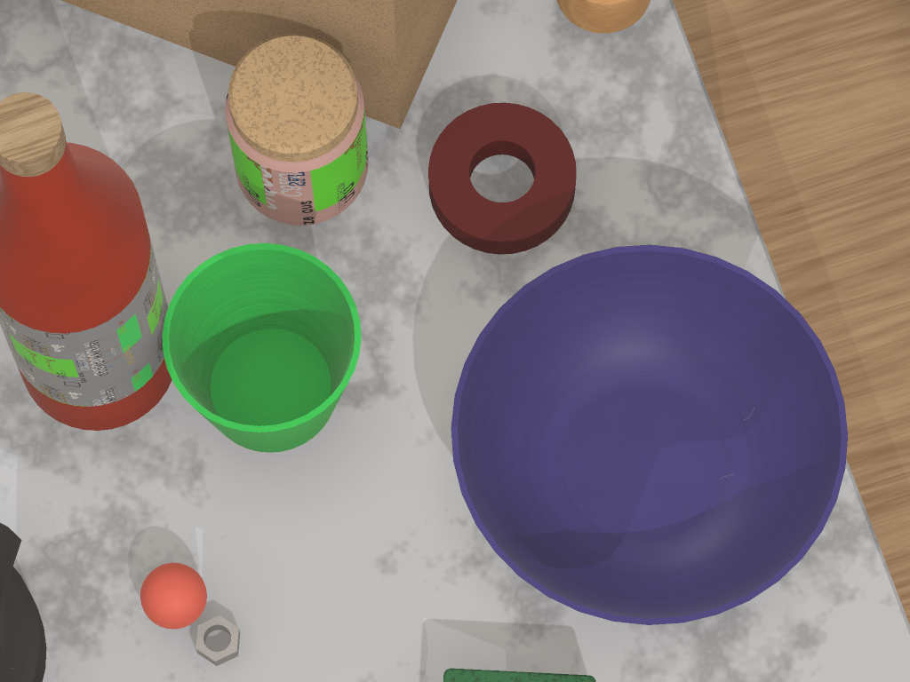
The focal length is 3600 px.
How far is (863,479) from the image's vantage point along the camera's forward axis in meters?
2.555

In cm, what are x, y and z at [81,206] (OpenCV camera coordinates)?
(-15.6, -5.6, 150.7)

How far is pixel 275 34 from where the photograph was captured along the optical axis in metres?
1.712

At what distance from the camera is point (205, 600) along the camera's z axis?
167.4 centimetres

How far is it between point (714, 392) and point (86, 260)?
0.343 metres

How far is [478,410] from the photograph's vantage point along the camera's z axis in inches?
66.13

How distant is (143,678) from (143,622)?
0.027 m

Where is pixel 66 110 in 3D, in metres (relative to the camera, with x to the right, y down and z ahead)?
(-0.191, -0.113, 1.769)

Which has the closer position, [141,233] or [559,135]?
[141,233]

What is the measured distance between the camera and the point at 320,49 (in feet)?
5.484

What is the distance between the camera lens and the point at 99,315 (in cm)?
156.6

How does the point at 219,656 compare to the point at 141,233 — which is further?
the point at 219,656

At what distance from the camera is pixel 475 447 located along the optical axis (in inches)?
65.92

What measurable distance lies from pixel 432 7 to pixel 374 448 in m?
0.213

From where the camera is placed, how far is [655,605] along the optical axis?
1.657 metres

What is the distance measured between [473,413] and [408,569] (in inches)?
3.27

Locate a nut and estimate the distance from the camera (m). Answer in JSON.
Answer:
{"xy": [211, 628], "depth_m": 1.681}
